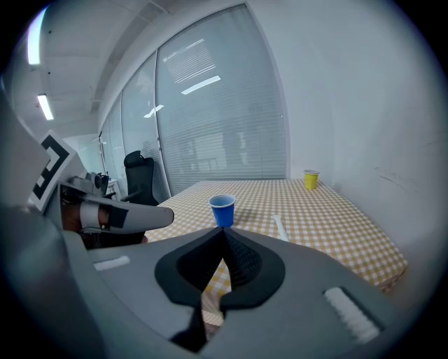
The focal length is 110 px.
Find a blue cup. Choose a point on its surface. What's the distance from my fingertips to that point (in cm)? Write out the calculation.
Where the fingertips would meet: at (217, 225), depth ≈ 10.7 cm
Blue cup: at (222, 217), depth ≈ 25.6 cm
Ahead = object depth − fingertip depth = 25.6 − 10.7 = 14.9 cm
Right of the fingertips ≈ 0.5 cm
Down from the fingertips ≈ 5.3 cm
Total distance = √(ahead² + right² + down²) = √(14.9² + 0.5² + 5.3²) = 15.8 cm
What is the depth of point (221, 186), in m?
0.62
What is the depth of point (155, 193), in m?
1.17
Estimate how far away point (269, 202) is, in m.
0.37
